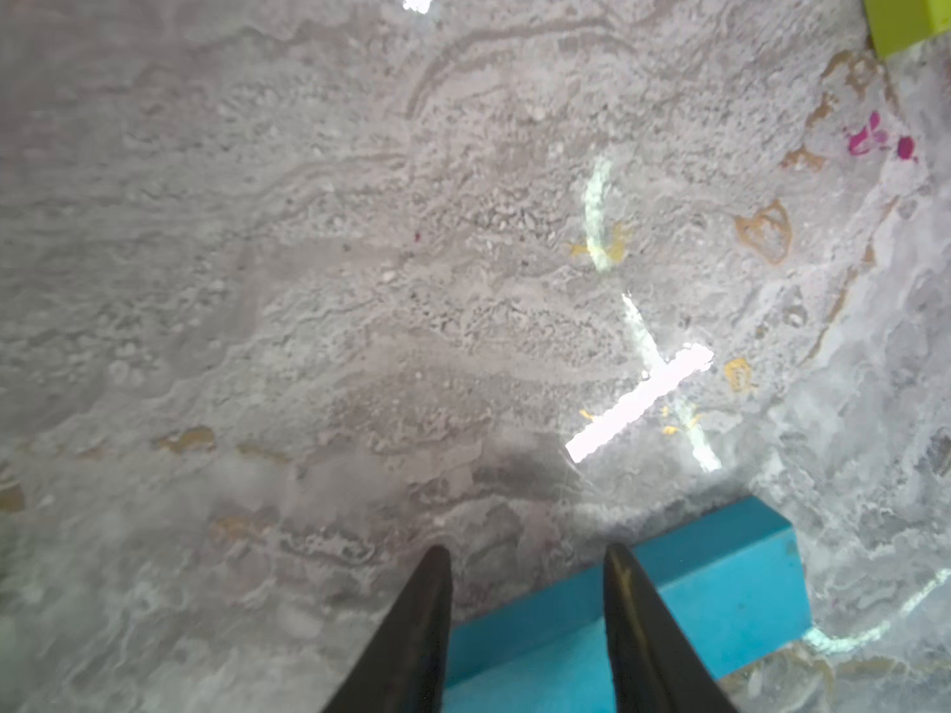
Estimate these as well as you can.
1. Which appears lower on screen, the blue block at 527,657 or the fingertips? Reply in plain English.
In the picture, the blue block at 527,657 appears lower than the fingertips.
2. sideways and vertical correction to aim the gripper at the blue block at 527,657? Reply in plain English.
0.0 in left and 0.6 in down in the gripper's own frame.
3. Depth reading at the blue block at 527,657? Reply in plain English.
I'd say 3.7 in.
